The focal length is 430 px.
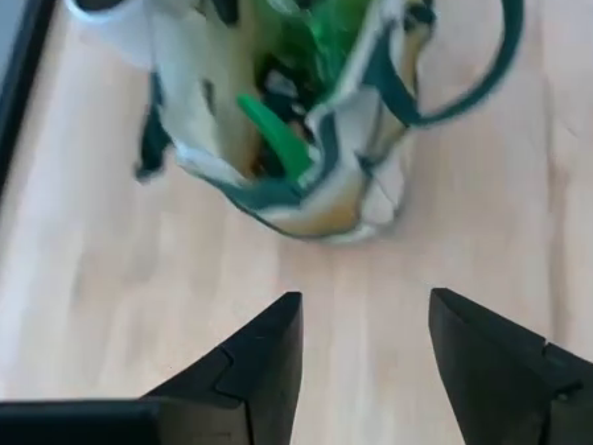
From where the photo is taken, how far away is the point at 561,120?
0.281 meters

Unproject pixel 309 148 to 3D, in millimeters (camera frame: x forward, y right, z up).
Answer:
(243, 8, 42)

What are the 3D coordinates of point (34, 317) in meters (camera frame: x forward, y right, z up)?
(0.386, -0.229, -0.084)

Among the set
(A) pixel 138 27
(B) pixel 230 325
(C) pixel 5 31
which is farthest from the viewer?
(C) pixel 5 31

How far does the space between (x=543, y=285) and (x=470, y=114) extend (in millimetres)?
130

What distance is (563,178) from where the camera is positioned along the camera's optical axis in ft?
0.891

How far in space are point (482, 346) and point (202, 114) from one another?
18.3 centimetres

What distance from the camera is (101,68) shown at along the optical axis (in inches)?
17.36

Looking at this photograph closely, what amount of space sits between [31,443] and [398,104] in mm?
183

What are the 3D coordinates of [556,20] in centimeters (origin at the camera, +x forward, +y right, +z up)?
(30.1, 19.0, 14.8)

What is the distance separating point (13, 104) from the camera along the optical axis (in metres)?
0.453

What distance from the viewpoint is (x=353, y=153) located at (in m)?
0.188

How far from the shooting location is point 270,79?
267 mm

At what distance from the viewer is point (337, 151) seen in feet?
0.604

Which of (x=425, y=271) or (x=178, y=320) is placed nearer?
(x=425, y=271)

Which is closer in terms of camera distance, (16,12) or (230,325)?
(230,325)

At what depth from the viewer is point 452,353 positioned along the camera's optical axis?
8.8 centimetres

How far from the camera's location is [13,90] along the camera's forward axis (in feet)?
1.491

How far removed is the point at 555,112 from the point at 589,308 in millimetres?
133

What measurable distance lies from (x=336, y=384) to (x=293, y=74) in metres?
0.205

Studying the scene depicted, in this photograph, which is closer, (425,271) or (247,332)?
(247,332)

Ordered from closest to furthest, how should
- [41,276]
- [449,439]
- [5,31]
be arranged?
[449,439]
[41,276]
[5,31]

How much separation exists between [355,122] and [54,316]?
1.081ft
